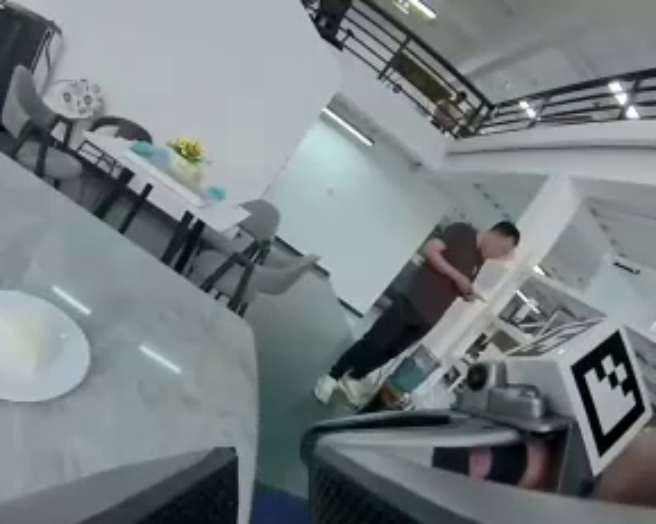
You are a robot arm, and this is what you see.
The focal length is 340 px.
camera to the point at (x=234, y=300) distance pls
[m] Leave out the unit. Answer: 1.60
The point at (x=3, y=100): less than 1 m from camera? True or false? Answer: False
I need the depth offset of the point at (x=368, y=98) relative to the point at (x=89, y=41), please. [m] Leave out the unit. Answer: 2.17
If you measured straight from the point at (x=130, y=350) to the point at (x=3, y=100) with a ruler, what would you get? [m] Leave out the unit. Answer: 3.15
